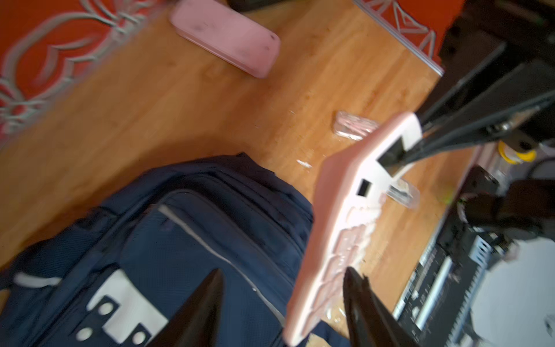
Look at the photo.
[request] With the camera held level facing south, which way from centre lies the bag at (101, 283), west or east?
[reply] East.
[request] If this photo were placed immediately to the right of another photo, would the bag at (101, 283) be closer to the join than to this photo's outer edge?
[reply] Yes.
